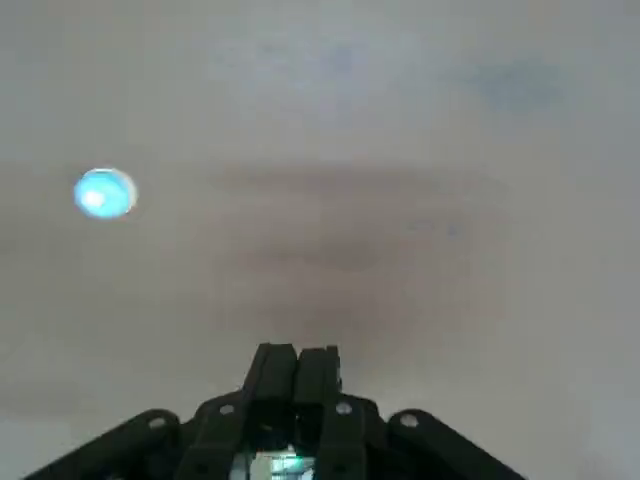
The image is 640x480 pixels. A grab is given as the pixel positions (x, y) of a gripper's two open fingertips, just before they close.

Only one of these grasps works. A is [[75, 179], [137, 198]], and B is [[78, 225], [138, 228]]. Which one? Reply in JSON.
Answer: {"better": "A", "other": "misses"}

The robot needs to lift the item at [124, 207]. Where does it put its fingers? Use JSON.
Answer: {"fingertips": [[91, 162], [124, 222]]}

